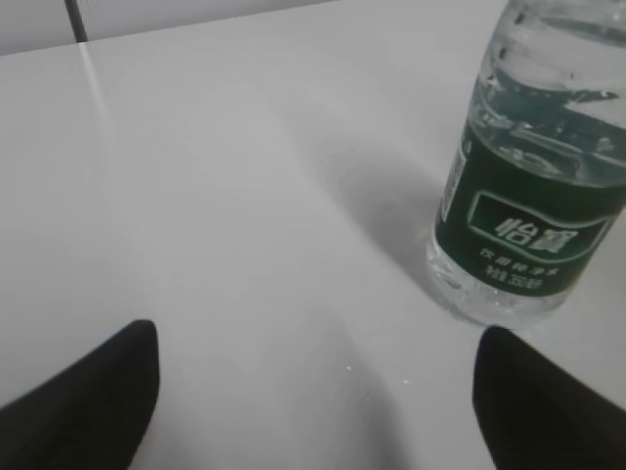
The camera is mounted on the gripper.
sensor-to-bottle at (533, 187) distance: 13.6 centimeters
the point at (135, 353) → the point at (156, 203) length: 12.5 centimeters
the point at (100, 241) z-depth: 19.7 centimeters
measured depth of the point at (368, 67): 35.3 centimeters
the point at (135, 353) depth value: 10.3 centimeters
